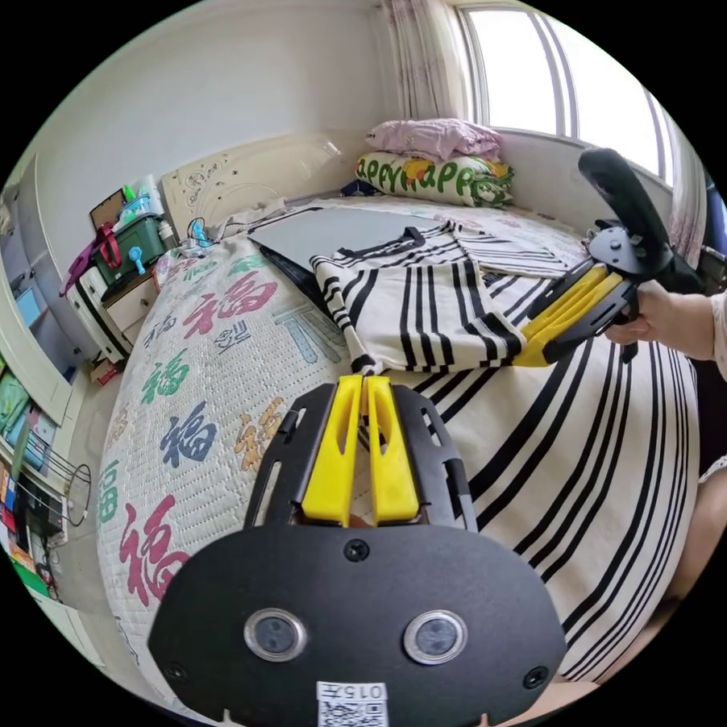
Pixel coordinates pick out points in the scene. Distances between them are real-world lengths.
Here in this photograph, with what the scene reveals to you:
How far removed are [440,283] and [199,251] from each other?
1.462 m

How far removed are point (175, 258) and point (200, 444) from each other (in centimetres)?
168.2

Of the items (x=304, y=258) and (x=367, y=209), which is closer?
(x=304, y=258)

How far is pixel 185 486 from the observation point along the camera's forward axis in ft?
0.647

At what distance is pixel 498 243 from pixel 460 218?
464 mm

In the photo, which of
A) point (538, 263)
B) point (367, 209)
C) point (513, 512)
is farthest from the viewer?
point (367, 209)

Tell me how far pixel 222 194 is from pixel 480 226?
210.9cm

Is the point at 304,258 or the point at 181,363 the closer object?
the point at 181,363

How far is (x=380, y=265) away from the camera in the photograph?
471 millimetres

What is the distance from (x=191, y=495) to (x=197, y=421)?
0.354ft

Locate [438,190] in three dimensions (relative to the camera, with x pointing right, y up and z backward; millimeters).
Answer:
(514, 1184, -1242)

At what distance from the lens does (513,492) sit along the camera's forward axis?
0.159 m

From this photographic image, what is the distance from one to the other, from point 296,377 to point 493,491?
0.857 ft

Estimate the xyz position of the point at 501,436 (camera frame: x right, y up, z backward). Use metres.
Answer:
(0.138, -0.071, -0.194)

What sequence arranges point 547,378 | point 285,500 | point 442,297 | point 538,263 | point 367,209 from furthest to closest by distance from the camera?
point 367,209 > point 538,263 > point 442,297 > point 547,378 > point 285,500

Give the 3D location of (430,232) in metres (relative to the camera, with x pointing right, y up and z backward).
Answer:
(0.205, 0.401, -0.612)

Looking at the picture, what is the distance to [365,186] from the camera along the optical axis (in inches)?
67.85

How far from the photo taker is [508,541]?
13.3 centimetres

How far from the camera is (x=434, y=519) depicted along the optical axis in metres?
0.056

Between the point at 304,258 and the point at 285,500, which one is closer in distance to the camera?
the point at 285,500

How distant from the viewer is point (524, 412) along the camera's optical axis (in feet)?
0.669

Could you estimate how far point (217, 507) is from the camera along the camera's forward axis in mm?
183

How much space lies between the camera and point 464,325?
297mm
